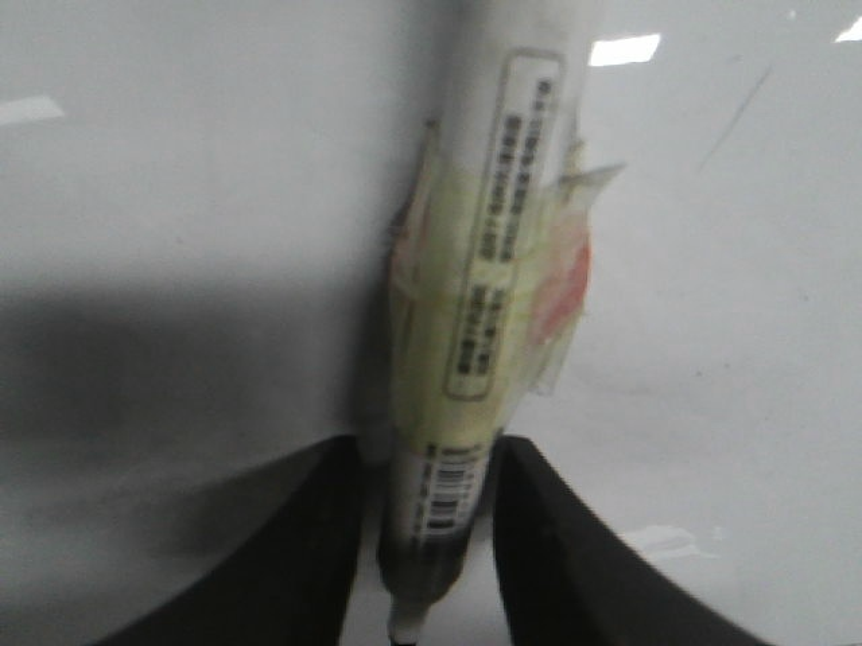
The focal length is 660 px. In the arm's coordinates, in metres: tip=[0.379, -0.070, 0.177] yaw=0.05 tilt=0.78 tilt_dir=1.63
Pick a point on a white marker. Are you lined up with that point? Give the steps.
White marker: at (493, 281)
Going straight down, the gripper lands at: (429, 484)
Gap right in the image ≈ 0.006 m
Gap up in the image ≈ 0.018 m
Image right, in the arm's axes = (cos(yaw), sin(yaw)) = (cos(0.05), sin(0.05)) = (0.999, 0.050)
Image up, in the arm's axes = (-sin(yaw), cos(yaw)) = (-0.050, 0.999)
Move = gap right · image right + gap up · image up = 0.006 · (0.999, 0.050) + 0.018 · (-0.050, 0.999) = (0.005, 0.018) m
Target = tip + move = (0.379, -0.070) + (0.005, 0.018) = (0.384, -0.052) m
Distance to move = √(0.005² + 0.018²) = 0.019 m
Lined up (within 0.02 m)? 0.019 < 0.02, so yes
